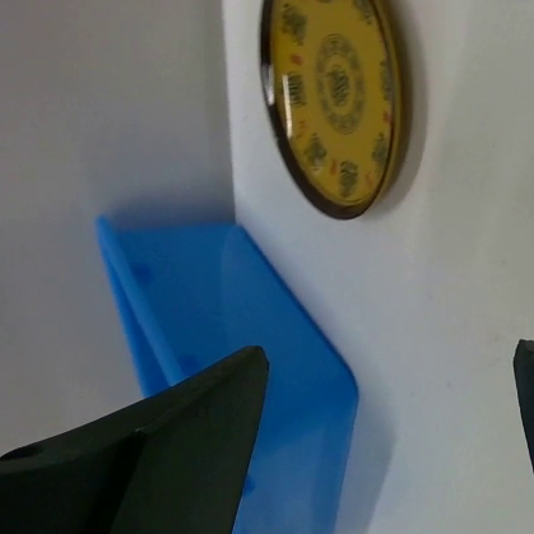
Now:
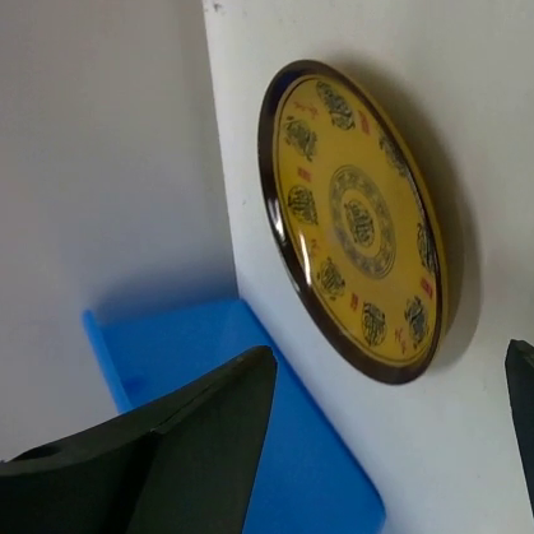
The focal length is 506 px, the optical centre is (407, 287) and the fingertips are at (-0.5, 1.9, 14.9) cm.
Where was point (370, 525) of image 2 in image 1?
[345, 405]
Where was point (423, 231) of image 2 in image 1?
[385, 67]
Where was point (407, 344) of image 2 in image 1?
[372, 180]
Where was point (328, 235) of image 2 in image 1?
[313, 110]
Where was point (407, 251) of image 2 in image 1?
[374, 94]
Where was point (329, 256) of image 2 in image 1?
[314, 132]
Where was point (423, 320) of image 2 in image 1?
[384, 151]
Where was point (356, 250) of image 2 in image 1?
[335, 113]
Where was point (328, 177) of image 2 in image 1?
[314, 54]
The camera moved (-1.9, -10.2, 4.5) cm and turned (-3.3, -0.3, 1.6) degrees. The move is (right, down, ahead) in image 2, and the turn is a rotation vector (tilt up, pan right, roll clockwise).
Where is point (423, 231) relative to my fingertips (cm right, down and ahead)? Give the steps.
Match in image 1: (385, 67)
Lens distortion: small
Corrected for the turn = (385, 67) rotated by (3.3, 0.3, -1.6) degrees = (380, 32)
Shift in y = 32 - 231 = -199 px
Pixels from centre = 32 - 287 = -255 px
Depth = (focal length · move down - pixels from centre · move ahead) / shift = (506 · (-10.2) - (-255) · 4.5) / (-199) = (-5161.2 - (-1147.5)) / (-199) = -4013.7 / (-199) = 20.2 cm
Right of the camera = (x - centre x) · depth / focal length = (423 - 407) · 20.2 / 506 = 0.6 cm
Down from the camera = (y - centre y) · depth / focal length = (231 - 287) · 20.2 / 506 = -2.2 cm
Offset = (right, down, depth) - fingertips = (0.6, -2.2, 20.2) - (-0.5, 1.9, 14.9) = (1.1, -4.1, 5.3) cm
Between the fingers? no
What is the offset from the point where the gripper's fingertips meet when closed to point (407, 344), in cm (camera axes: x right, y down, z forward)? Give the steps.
Match in image 1: (372, 180)
Lens distortion: small
Corrected for the turn = (372, 180) rotated by (3.3, 0.3, -1.6) degrees = (371, 150)
Shift in y = 150 - 344 = -194 px
Pixels from centre = 150 - 287 = -137 px
Depth = (focal length · move down - pixels from centre · move ahead) / shift = (506 · (-10.2) - (-137) · 4.5) / (-194) = (-5161.2 - (-616.5)) / (-194) = -4544.7 / (-194) = 23.4 cm
Right of the camera = (x - centre x) · depth / focal length = (407 - 407) · 23.4 / 506 = 0.0 cm
Down from the camera = (y - centre y) · depth / focal length = (344 - 287) · 23.4 / 506 = 2.6 cm
Offset = (right, down, depth) - fingertips = (0.0, 2.6, 23.4) - (-0.5, 1.9, 14.9) = (0.5, 0.7, 8.5) cm
Between the fingers? no
